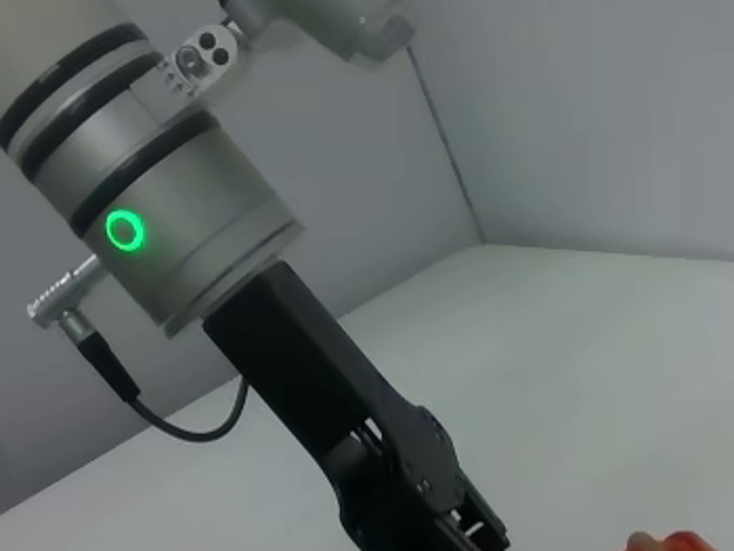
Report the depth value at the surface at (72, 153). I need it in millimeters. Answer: Roughly 370 millimeters.
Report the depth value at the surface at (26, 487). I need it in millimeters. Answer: Roughly 943 millimeters.
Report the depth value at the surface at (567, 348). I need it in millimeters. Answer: Roughly 726 millimeters.
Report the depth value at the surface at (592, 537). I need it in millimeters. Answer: Roughly 520 millimeters.
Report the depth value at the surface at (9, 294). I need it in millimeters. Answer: Roughly 918 millimeters.
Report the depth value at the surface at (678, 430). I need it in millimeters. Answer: Roughly 575 millimeters.
